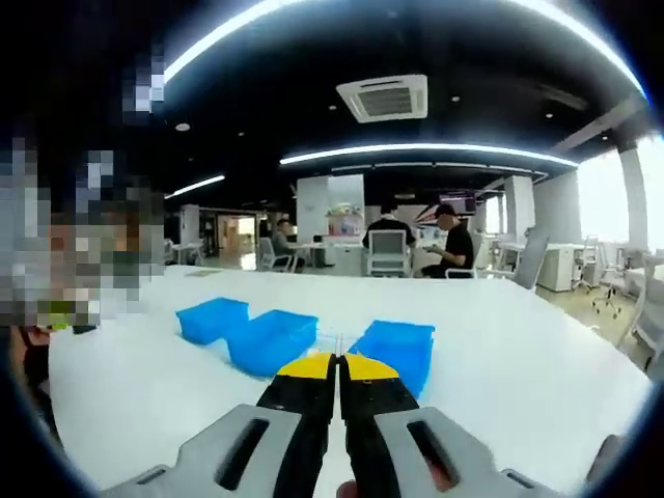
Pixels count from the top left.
Prompt: What depth would a depth sensor at the camera report for the spot at pixel column 461, row 209 in m? Use a full sentence.
Response: From the viewpoint of this photo, the spot at pixel column 461, row 209 is 2.60 m away.

Prompt: What depth would a depth sensor at the camera report for the spot at pixel column 355, row 280 in m? Use a full sentence.
Response: From the viewpoint of this photo, the spot at pixel column 355, row 280 is 1.02 m away.

Prompt: What depth would a depth sensor at the camera report for the spot at pixel column 463, row 286 in m? Use a full sentence.
Response: From the viewpoint of this photo, the spot at pixel column 463, row 286 is 0.80 m away.

